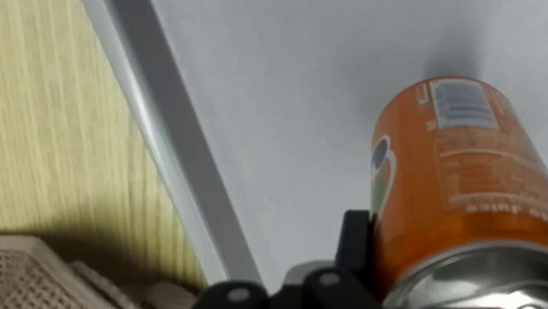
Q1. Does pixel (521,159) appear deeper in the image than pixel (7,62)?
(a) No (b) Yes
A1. a

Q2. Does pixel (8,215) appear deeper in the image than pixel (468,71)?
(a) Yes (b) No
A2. a

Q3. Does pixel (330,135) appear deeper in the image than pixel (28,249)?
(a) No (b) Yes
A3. a

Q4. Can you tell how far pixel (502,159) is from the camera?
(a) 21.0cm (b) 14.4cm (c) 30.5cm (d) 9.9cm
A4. b

